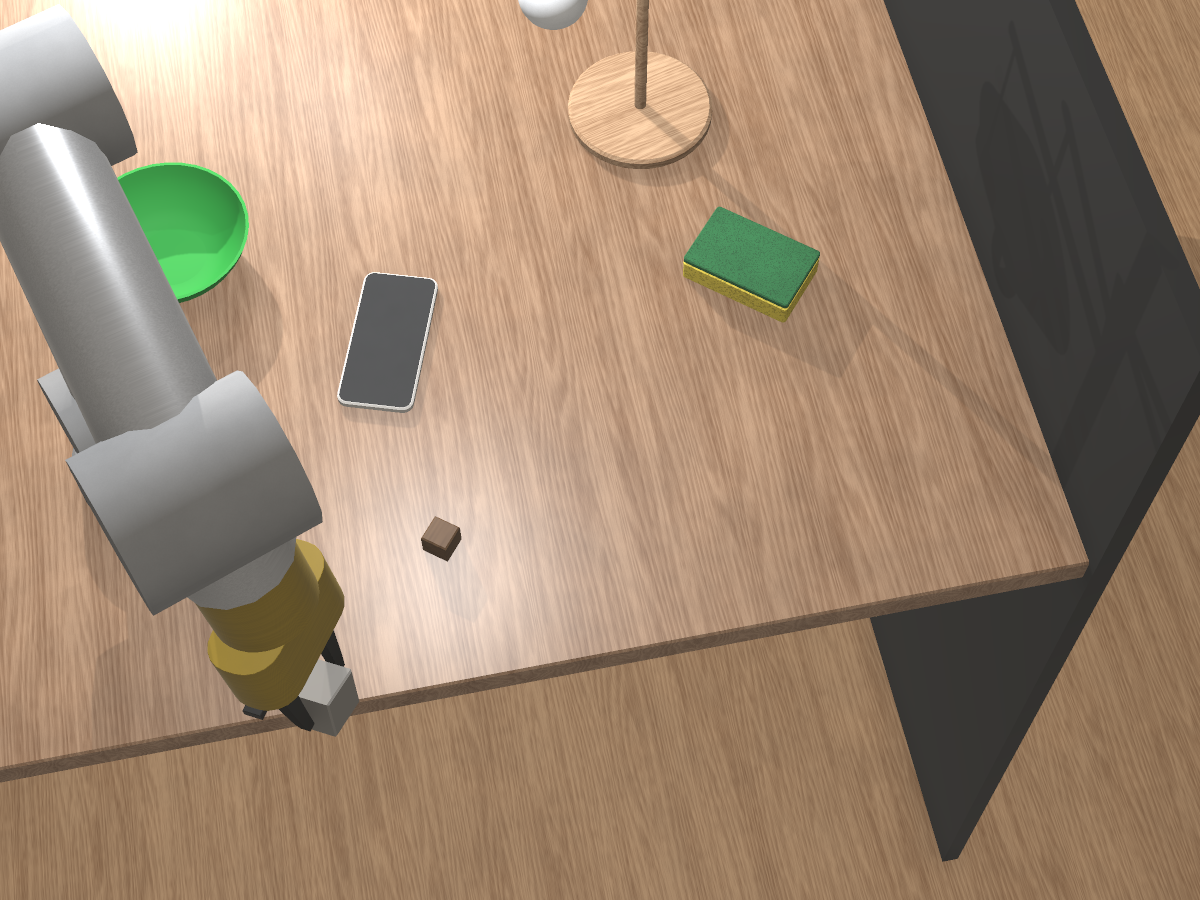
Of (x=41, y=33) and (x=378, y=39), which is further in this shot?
(x=378, y=39)

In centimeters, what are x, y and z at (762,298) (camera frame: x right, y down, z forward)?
(14.9, -13.9, 172.1)

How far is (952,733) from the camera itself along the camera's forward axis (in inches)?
85.85

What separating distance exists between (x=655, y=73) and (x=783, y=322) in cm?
31.0

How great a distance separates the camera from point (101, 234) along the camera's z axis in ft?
3.645

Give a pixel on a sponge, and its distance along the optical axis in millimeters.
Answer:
[751, 264], 1734 millimeters

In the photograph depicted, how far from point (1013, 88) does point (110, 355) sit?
0.854 m

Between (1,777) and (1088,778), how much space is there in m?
1.411

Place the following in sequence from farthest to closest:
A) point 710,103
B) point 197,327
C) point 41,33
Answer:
point 710,103
point 197,327
point 41,33

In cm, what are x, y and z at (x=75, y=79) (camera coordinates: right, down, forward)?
(-31.7, -22.4, 113.2)

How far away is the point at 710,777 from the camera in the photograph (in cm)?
239.6

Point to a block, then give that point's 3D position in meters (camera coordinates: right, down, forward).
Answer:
[441,538], at (-0.136, 0.076, 1.603)

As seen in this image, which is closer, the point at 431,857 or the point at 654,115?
the point at 654,115

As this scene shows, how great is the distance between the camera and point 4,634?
1588mm

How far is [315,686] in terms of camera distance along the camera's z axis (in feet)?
4.254

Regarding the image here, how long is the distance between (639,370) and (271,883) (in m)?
0.977

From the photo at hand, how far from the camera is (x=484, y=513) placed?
5.389 feet

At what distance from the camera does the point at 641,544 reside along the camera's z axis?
5.339 ft

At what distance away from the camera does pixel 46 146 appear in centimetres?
112.4
